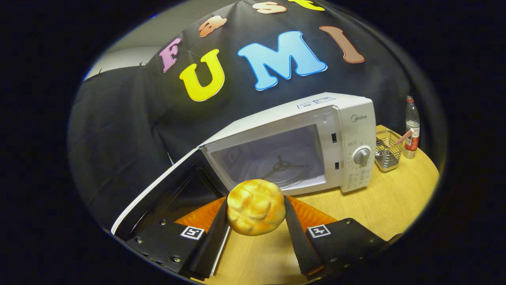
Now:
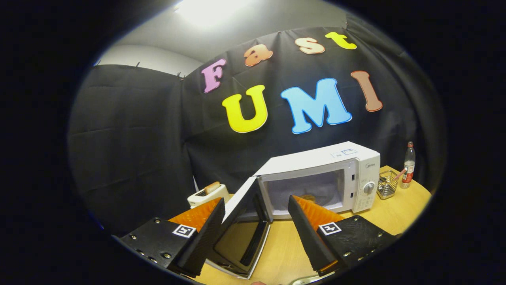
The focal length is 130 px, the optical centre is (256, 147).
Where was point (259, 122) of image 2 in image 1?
[217, 86]
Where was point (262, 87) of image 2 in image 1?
[216, 51]
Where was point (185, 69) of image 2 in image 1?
[146, 57]
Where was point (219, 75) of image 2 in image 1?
[175, 52]
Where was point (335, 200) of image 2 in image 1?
[317, 171]
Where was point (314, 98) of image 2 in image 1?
[276, 50]
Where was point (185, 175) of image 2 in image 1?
[162, 159]
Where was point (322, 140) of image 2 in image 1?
[294, 94]
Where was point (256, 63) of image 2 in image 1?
[210, 32]
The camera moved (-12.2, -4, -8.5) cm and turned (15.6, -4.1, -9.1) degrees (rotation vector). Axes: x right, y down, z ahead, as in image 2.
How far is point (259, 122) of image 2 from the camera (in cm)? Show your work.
Match in image 1: (217, 86)
Lens distortion: too large to triangulate
Estimated depth ≈ 74.2 cm
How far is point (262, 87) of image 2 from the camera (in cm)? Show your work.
Match in image 1: (216, 51)
Lens distortion: too large to triangulate
Estimated depth ≈ 71.3 cm
